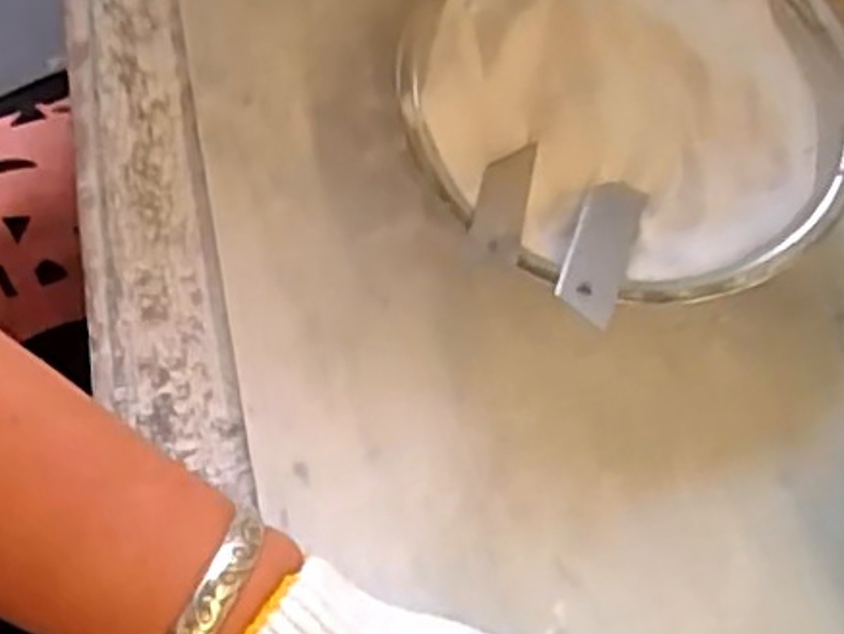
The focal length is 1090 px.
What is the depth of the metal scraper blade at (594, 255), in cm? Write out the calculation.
Endpoints: (623, 183), (579, 316)
Physical span ≈ 4.5 cm
Span in pixels = √((623 − 579)² + (316 − 183)²) = 140 px
Distance from the camera = focal length × physical span ÷ span in pixels = 1090 × 4.5 ÷ 140 = 35.0 cm
